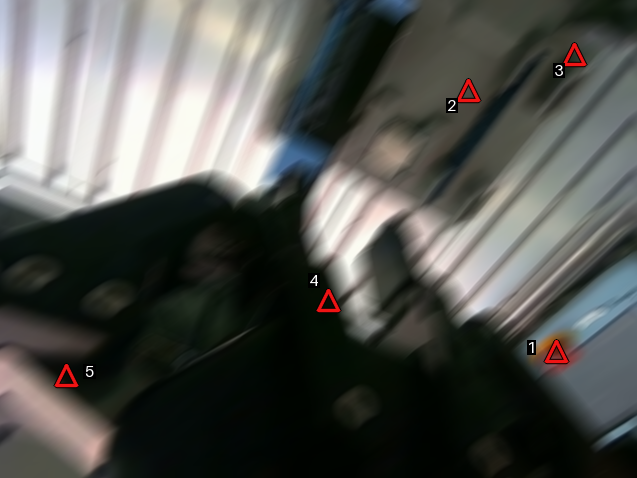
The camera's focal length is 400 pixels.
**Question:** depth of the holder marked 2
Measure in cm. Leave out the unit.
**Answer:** 31.5

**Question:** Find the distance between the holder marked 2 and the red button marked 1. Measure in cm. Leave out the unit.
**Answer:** 28.0

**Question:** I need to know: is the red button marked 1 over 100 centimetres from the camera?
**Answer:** No.

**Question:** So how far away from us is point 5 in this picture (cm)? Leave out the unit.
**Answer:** 6.1

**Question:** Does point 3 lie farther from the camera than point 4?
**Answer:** Yes.

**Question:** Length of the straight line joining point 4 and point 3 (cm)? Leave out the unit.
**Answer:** 32.7

